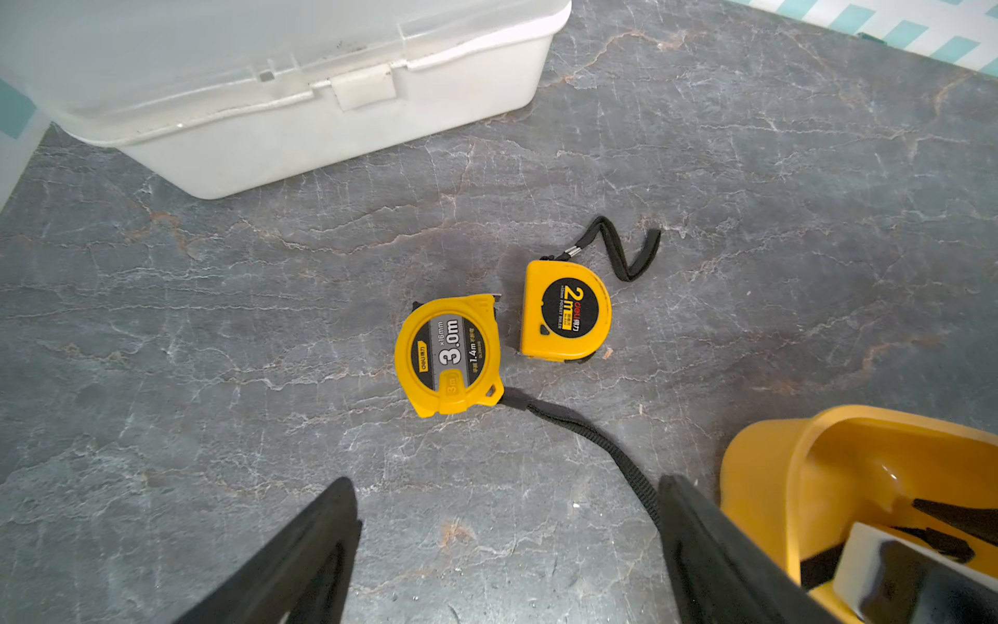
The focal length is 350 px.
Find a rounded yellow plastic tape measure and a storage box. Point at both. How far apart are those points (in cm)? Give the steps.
Rounded yellow plastic tape measure: at (448, 339), depth ≈ 19.1 cm
Storage box: at (237, 94), depth ≈ 16.3 cm
Difference across the image ≈ 14.6 cm
Depth difference = 19.1 - 16.3 = 2.8 cm
Distance = sqrt(difference across the image^2 + depth difference^2) = sqrt(14.6^2 + 2.8^2) = 14.9 cm
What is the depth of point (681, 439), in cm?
22.5
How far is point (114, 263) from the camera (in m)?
0.209
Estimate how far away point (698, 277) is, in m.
0.254
